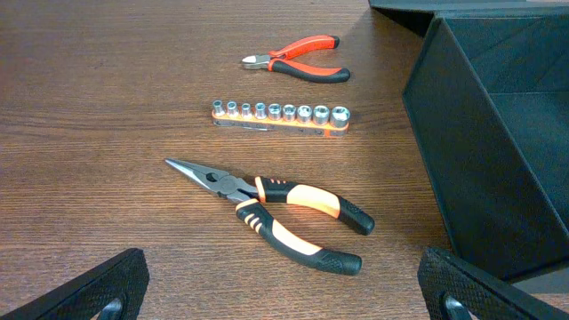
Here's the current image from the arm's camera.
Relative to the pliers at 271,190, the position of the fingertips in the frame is lower.
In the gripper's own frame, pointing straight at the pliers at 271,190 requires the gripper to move down.
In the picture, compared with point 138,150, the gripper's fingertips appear lower.
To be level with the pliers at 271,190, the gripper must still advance 10.9 centimeters.
